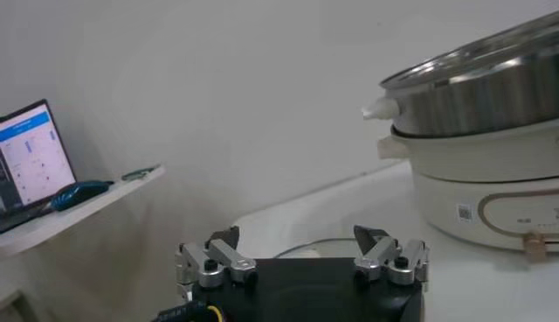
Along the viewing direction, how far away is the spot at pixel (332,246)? Depth: 47.4cm.
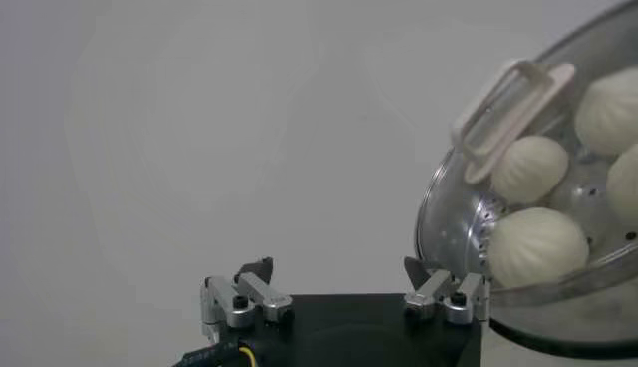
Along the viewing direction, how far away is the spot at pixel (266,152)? Depth: 59.7cm.
